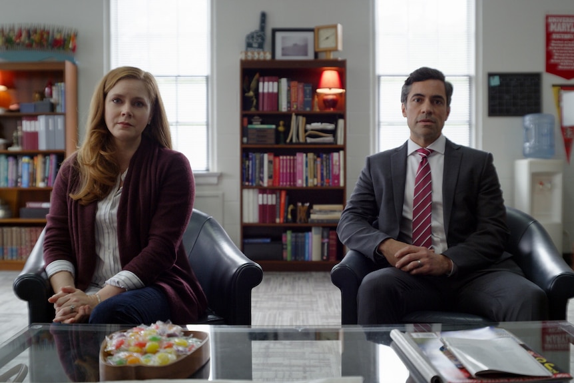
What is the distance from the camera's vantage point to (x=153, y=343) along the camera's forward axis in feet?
3.93

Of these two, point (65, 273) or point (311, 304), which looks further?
point (311, 304)

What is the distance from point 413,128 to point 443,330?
107 cm

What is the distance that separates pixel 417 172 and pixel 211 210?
3.20 meters

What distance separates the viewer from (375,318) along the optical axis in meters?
1.91

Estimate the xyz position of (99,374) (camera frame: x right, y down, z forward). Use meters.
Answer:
(-0.42, 0.41, 1.23)

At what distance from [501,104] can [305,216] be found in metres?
2.13

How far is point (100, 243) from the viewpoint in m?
1.92

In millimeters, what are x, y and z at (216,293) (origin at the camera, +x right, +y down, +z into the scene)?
(-265, 380, 2041)

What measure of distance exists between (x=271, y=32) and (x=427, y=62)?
153cm

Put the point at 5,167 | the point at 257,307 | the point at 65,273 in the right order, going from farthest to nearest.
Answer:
the point at 5,167 → the point at 257,307 → the point at 65,273

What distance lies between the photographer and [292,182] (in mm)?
5031

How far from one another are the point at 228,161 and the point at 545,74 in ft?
10.2

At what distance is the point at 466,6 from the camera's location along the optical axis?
5246mm

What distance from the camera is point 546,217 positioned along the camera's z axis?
492cm

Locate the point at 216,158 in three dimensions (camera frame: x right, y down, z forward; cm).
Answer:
(-67, -31, 524)

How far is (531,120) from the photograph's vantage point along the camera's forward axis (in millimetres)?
5039

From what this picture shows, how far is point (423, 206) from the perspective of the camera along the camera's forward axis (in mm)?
2219

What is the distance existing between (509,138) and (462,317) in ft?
12.3

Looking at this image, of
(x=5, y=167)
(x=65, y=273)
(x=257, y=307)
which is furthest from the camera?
(x=5, y=167)

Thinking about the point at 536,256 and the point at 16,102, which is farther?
the point at 16,102

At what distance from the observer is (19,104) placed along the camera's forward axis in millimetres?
5016

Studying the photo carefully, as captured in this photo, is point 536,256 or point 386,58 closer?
point 536,256
